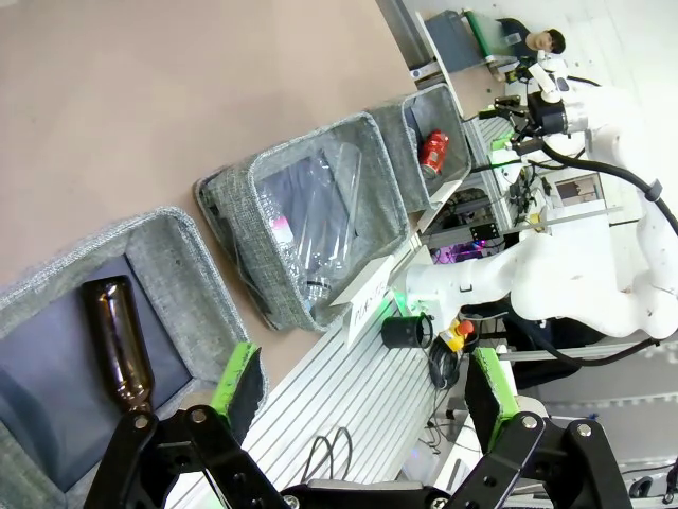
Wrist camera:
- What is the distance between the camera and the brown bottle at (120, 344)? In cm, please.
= 32.0
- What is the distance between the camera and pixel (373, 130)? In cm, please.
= 57.1
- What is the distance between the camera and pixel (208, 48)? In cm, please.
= 47.3
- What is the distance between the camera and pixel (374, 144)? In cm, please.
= 58.2
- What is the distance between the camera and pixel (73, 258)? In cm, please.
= 23.1
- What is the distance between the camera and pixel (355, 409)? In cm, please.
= 81.2
